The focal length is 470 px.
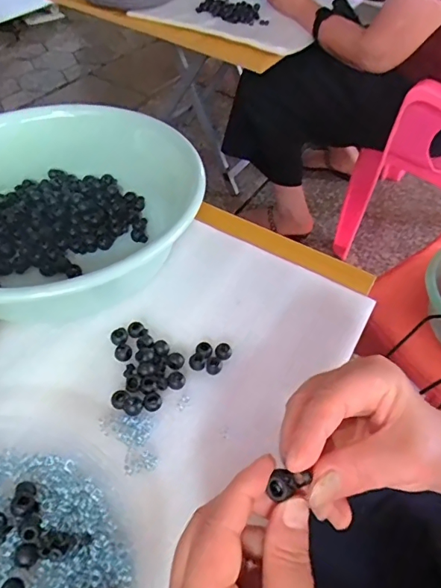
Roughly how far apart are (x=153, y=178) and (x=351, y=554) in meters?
0.441

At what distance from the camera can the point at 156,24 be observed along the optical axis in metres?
1.020

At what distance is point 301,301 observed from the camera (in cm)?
48.7

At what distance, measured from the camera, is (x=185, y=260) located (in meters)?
0.516

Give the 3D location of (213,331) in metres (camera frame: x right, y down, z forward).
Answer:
(-0.007, 0.036, 0.463)

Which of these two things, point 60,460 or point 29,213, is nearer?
point 60,460

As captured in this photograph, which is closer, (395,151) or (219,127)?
(395,151)

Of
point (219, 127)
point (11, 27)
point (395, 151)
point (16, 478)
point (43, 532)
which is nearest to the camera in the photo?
point (43, 532)

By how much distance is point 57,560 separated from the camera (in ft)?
1.062

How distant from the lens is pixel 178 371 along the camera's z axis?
1.401ft

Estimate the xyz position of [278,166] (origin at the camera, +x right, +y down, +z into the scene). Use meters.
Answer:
(0.157, -0.345, 1.228)

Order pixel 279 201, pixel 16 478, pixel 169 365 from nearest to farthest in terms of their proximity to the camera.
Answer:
1. pixel 16 478
2. pixel 169 365
3. pixel 279 201

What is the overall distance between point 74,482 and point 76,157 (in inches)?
15.21

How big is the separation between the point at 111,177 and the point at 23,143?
0.107m

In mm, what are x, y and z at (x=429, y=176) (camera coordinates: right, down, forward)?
(490, -276, 1061)

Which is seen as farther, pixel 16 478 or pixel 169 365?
pixel 169 365

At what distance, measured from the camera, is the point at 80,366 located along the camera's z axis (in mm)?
431

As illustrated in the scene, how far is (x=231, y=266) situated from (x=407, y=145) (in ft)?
2.342

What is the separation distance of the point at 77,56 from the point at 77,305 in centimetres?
215.5

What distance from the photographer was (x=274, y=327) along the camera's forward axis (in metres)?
0.466

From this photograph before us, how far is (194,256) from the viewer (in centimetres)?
52.0

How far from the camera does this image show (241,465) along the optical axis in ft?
1.231

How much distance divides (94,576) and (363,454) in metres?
0.200
